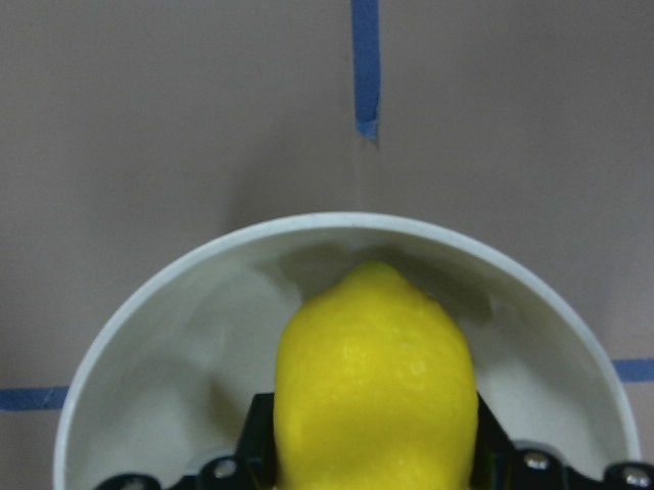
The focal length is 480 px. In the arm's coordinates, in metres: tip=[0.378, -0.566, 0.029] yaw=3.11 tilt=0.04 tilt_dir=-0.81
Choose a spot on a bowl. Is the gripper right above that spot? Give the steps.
Bowl: pixel (154, 305)
Going straight down, the gripper lands at: (364, 415)
Error right in the image ~ -0.055 m
Error up in the image ~ 0.045 m
Image right, in the arm's axes = (cos(yaw), sin(yaw)) = (cos(3.11), sin(3.11)) = (-1.000, 0.032)
Image up, in the arm's axes = (-sin(yaw), cos(yaw)) = (-0.032, -1.000)
Move = error right * image right + error up * image up = -0.055 * (-1.000, 0.032) + 0.045 * (-0.032, -1.000) = (0.054, -0.047) m
Target = tip + move = (0.378, -0.566) + (0.054, -0.047) = (0.432, -0.613) m
Distance to move = sqrt(0.054**2 + (-0.047)**2) = 0.072 m
Lined up (within 0.02 m)? 0.072 >= 0.02, so no
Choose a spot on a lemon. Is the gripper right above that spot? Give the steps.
Lemon: pixel (373, 377)
Going straight down, the gripper lands at: (364, 415)
Error right in the image ~ 0.002 m
Error up in the image ~ 0.023 m
Image right, in the arm's axes = (cos(yaw), sin(yaw)) = (cos(3.11), sin(3.11)) = (-1.000, 0.032)
Image up, in the arm's axes = (-sin(yaw), cos(yaw)) = (-0.032, -1.000)
Move = error right * image right + error up * image up = 0.002 * (-1.000, 0.032) + 0.023 * (-0.032, -1.000) = (-0.003, -0.023) m
Target = tip + move = (0.378, -0.566) + (-0.003, -0.023) = (0.375, -0.589) m
Distance to move = sqrt((-0.003)**2 + (-0.023)**2) = 0.023 m
Lined up (within 0.02 m)? 0.023 >= 0.02, so no
